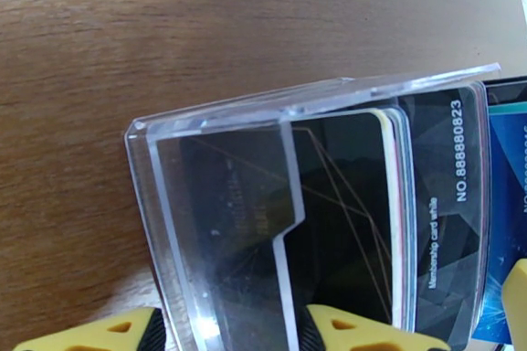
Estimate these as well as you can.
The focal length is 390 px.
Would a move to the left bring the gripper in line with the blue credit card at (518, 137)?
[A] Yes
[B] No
[B]
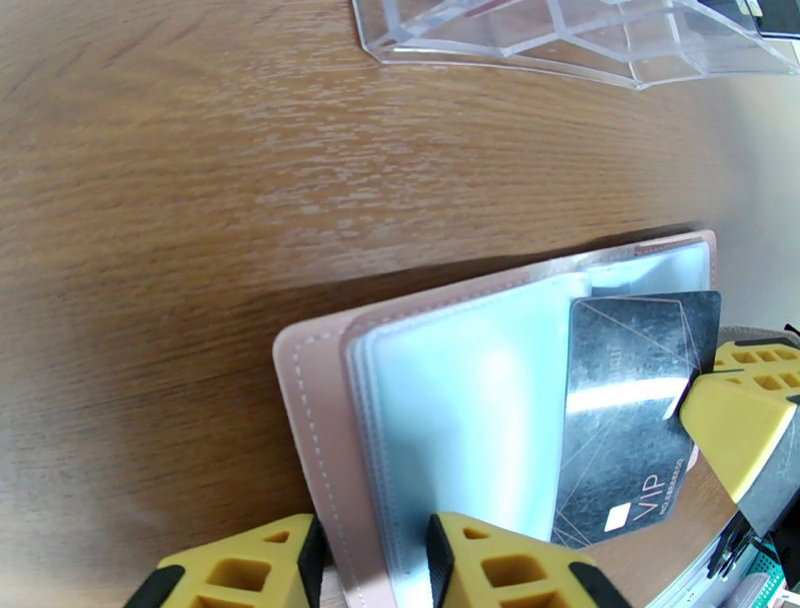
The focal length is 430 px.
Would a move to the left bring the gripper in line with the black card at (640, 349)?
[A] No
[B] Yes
[A]
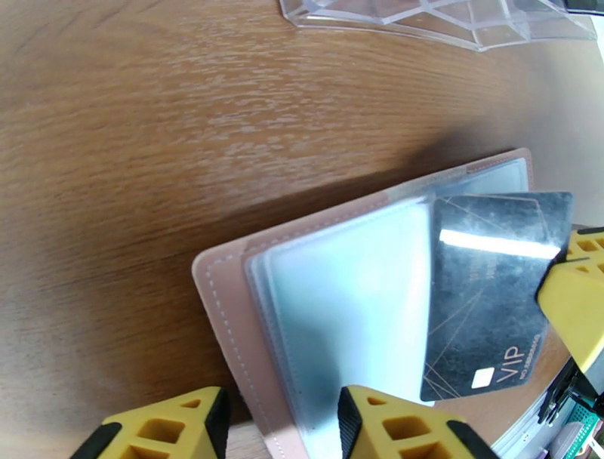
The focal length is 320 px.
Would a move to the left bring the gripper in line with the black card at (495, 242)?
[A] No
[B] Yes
[A]
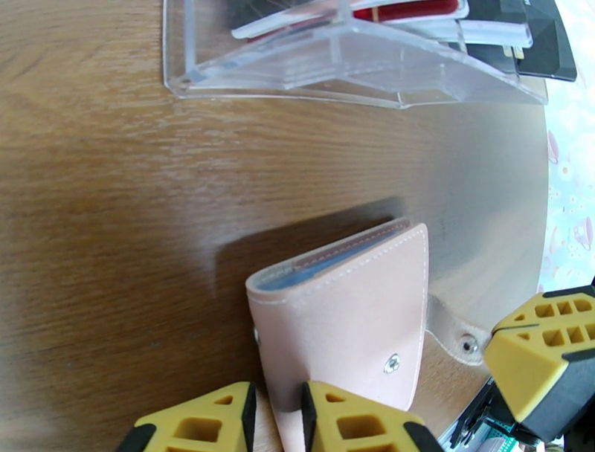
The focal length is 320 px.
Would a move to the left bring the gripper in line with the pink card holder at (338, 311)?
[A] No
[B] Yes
[A]
